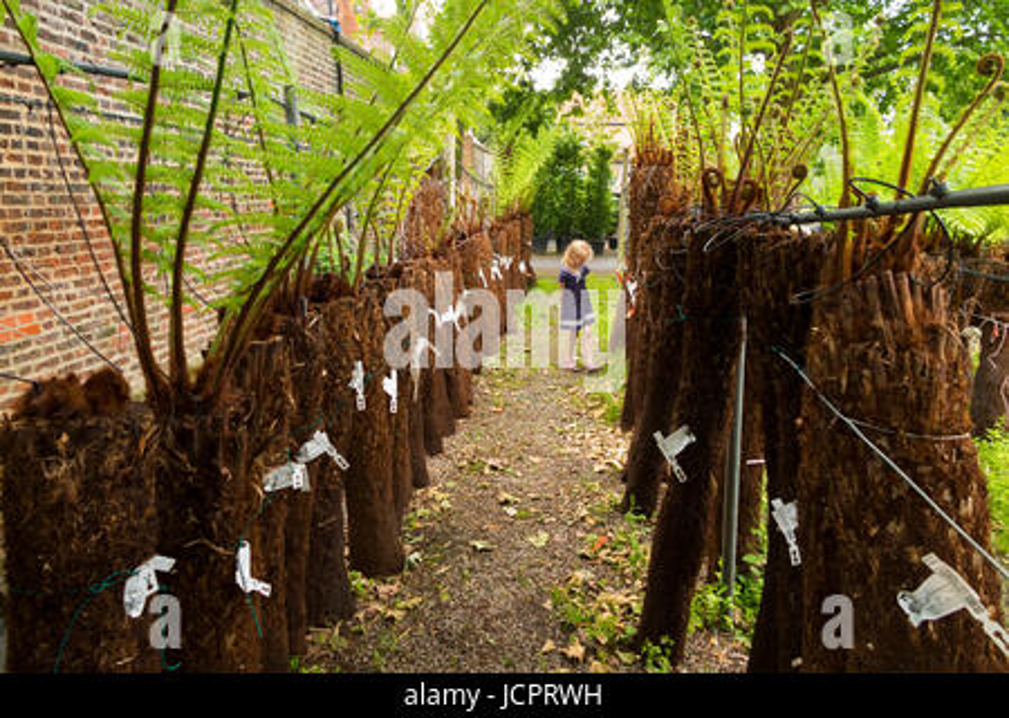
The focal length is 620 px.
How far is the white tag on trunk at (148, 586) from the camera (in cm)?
137.2
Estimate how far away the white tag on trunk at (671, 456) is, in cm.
257.0
